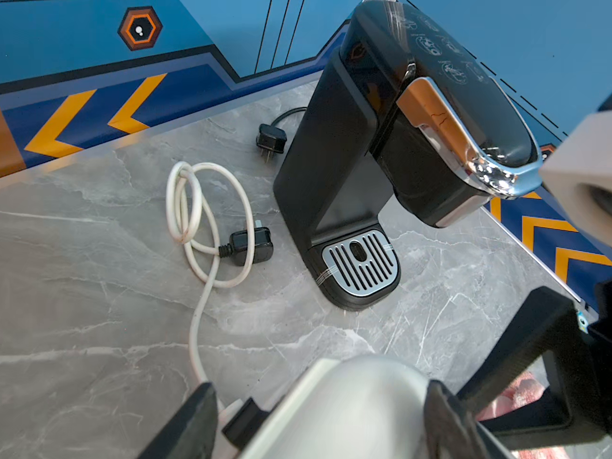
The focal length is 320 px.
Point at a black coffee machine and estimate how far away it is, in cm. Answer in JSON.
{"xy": [413, 126], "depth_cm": 24.9}
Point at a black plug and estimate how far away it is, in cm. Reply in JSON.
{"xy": [236, 249], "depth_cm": 34.2}
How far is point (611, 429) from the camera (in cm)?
14.4
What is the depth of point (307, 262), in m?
0.384
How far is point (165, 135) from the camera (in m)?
0.409
